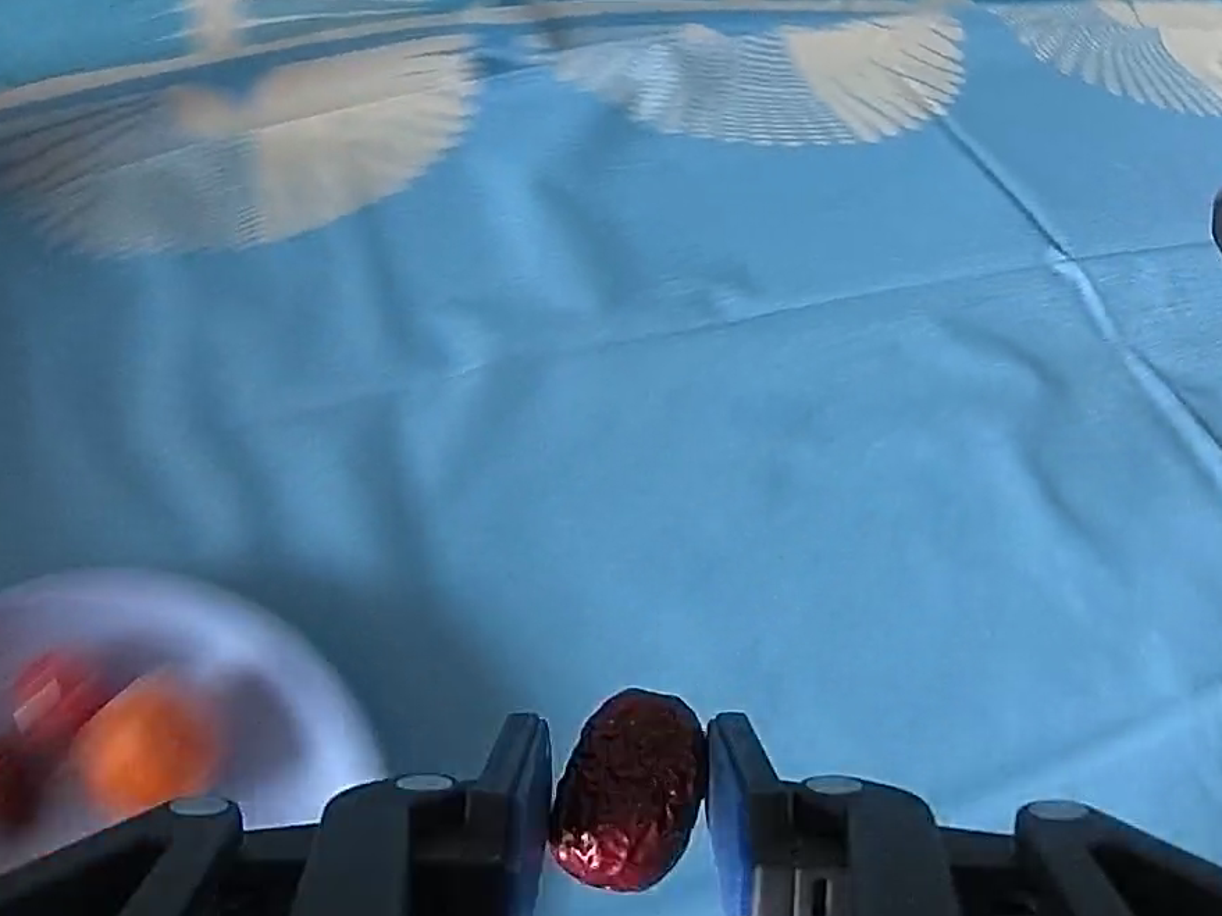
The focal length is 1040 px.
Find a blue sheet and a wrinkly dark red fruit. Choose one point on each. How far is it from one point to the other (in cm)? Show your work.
Blue sheet: pixel (895, 430), depth ≈ 38.9 cm
Wrinkly dark red fruit: pixel (626, 806), depth ≈ 13.2 cm
Gap in the image plane ≈ 12.0 cm
Depth gap = 38.9 - 13.2 = 25.7 cm
Distance = sqrt(gap in the image plane^2 + depth gap^2) = sqrt(12.0^2 + 25.7^2) = 28.4 cm
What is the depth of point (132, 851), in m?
0.09
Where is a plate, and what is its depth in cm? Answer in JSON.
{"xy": [300, 742], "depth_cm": 27.9}
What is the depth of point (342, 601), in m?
0.33
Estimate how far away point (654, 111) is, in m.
0.52
